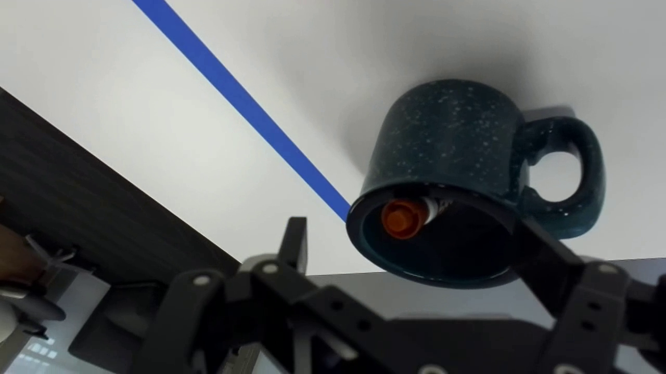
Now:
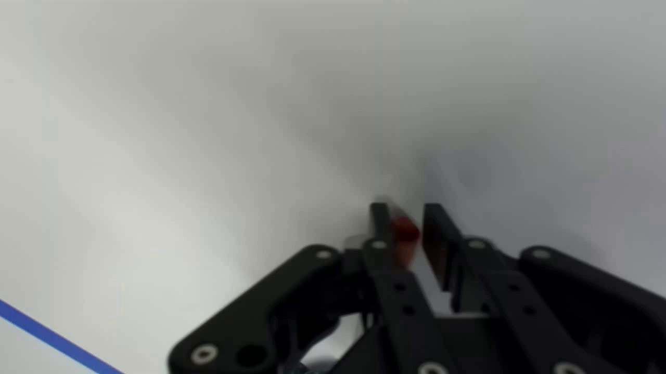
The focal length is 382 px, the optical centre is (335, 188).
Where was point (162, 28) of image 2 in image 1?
out of view
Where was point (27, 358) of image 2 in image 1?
[169, 90]
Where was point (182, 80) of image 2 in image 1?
out of view
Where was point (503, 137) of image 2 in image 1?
out of view
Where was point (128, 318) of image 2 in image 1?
[318, 55]
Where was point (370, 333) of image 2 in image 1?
on the gripper
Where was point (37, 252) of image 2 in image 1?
out of view
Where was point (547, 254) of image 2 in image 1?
on the gripper
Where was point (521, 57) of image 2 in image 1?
out of view
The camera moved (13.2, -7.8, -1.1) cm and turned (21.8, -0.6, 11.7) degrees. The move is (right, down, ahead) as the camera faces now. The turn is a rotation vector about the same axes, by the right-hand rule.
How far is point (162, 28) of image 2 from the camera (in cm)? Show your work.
Same point in image 1: out of view, so can't triangulate
Depth ≈ 15.7 cm
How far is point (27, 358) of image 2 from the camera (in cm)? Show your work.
Same point in image 1: (169, 90)
Lens distortion: small
Without the rotation = (169, 90) rotated by (-21.8, 0.6, -11.7) degrees = (174, 272)
Disparity in x = 174 - 27 = 147 px
Pixels from centre = 174 - 335 = -161 px
Depth = (focal length · move right - pixels from centre · move ahead) / disparity = (382 · 13.2 - (-161) · (-1.1)) / 147 = (5042.4 - 177.1) / 147 = 4865.3 / 147 = 33.1 cm
